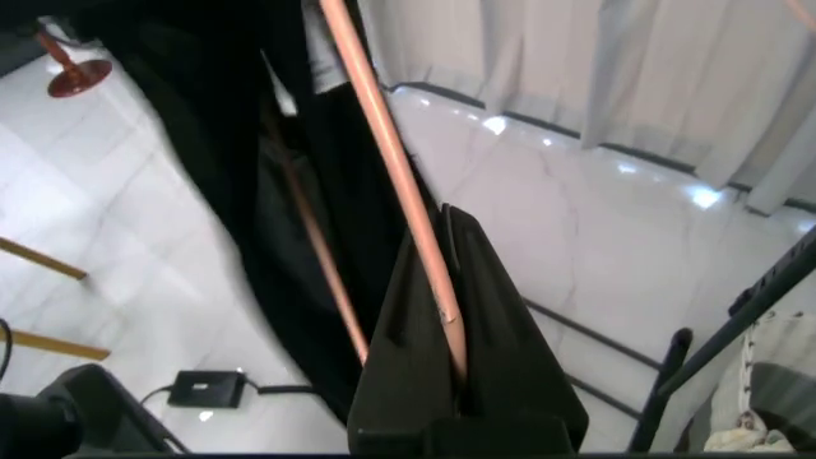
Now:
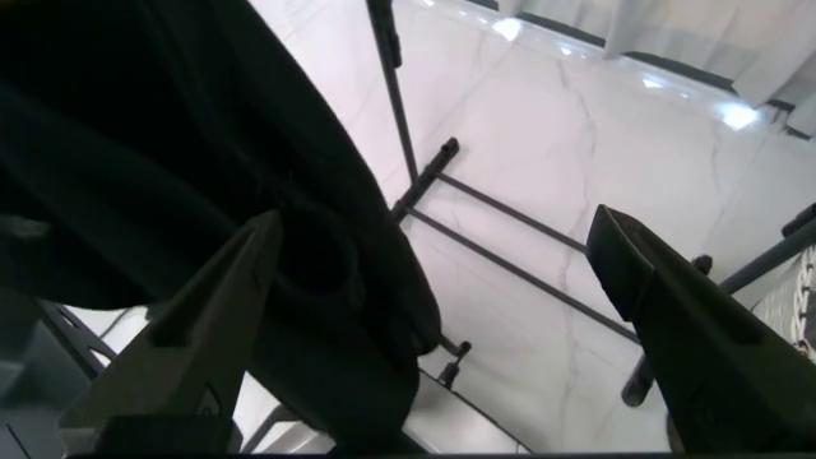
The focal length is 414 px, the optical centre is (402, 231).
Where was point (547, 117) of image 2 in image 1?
[534, 203]
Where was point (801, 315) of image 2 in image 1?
[746, 389]
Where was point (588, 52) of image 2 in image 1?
[566, 144]
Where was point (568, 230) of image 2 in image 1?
[556, 306]
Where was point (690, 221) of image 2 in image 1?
[669, 295]
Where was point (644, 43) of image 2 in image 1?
[614, 136]
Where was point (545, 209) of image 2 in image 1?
[536, 288]
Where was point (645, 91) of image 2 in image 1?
[620, 176]
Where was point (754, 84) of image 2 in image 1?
[712, 171]
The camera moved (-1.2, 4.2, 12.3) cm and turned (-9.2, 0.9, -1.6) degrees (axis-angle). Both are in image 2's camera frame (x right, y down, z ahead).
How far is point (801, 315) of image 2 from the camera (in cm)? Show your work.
In image 1: (746, 389)
Lens distortion: too large to triangulate
Estimated depth ≈ 50.5 cm
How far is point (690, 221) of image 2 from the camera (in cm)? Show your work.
In image 1: (669, 295)
Lens distortion: small
Without the rotation = (669, 295) rotated by (9.2, -0.9, 1.6) degrees = (656, 235)
Parallax in x = 656 - 690 = -34 px
Pixels from centre = 656 - 402 = 254 px
Depth = (focal length × move right - pixels from centre × move ahead) / parallax = (414 × (-1.2) - 254 × 12.3) / (-34) = (-496.8 - 3124.2) / (-34) = -3621 / (-34) = 106.5 cm
